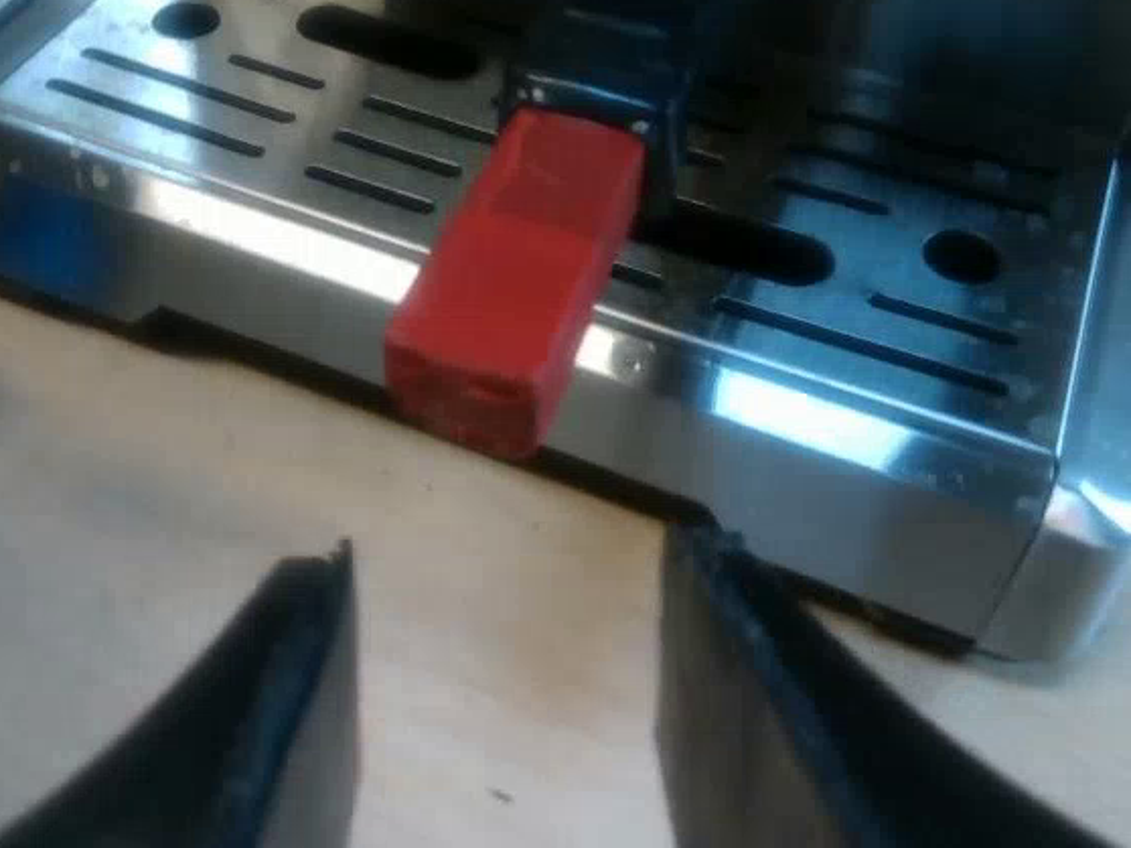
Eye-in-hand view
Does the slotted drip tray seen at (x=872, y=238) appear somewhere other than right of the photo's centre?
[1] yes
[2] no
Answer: [2]
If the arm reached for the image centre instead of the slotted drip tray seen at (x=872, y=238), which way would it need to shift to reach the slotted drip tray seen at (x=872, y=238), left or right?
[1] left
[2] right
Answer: [2]
